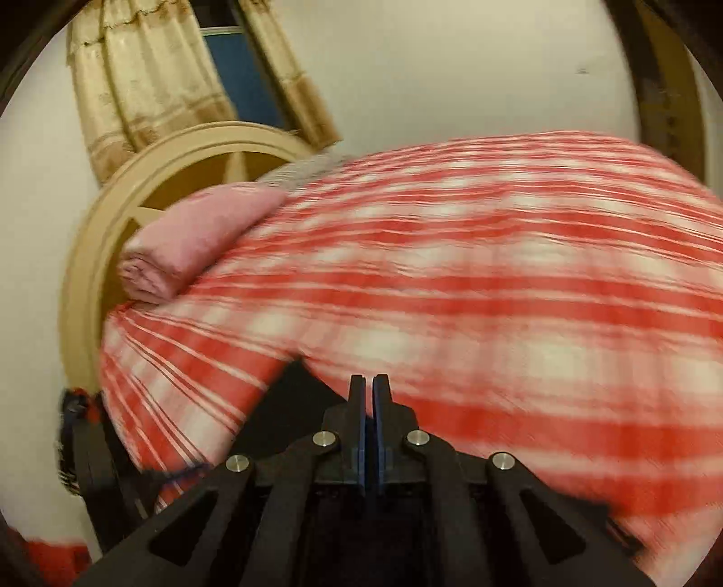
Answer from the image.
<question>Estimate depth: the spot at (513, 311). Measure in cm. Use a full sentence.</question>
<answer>The camera is separated from the spot at (513, 311) by 24.8 centimetres.</answer>
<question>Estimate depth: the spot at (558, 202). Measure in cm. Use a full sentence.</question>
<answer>The camera is separated from the spot at (558, 202) by 36.4 centimetres.</answer>
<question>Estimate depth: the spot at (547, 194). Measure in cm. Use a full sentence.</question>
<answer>The camera is separated from the spot at (547, 194) by 39.7 centimetres.</answer>
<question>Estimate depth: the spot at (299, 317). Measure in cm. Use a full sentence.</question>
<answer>The camera is separated from the spot at (299, 317) by 36.2 centimetres.</answer>
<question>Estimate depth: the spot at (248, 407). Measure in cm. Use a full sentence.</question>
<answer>The camera is separated from the spot at (248, 407) by 26.7 centimetres.</answer>
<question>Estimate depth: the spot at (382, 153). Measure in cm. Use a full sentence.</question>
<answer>The camera is separated from the spot at (382, 153) by 128.3 centimetres.</answer>
